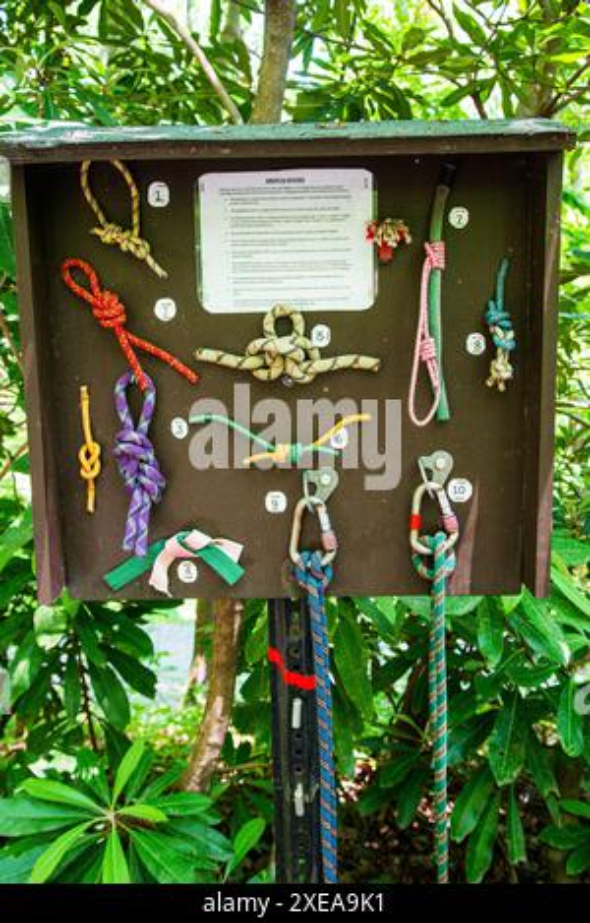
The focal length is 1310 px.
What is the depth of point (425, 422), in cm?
197.7
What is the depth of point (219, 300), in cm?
196.5
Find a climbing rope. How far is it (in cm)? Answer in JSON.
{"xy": [437, 648], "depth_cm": 206.0}
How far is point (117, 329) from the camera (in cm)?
197.2
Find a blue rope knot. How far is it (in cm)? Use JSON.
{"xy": [323, 693], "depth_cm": 204.8}
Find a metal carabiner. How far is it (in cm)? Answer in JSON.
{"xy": [419, 518], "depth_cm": 199.9}
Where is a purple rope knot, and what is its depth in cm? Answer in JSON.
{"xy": [136, 463], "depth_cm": 197.2}
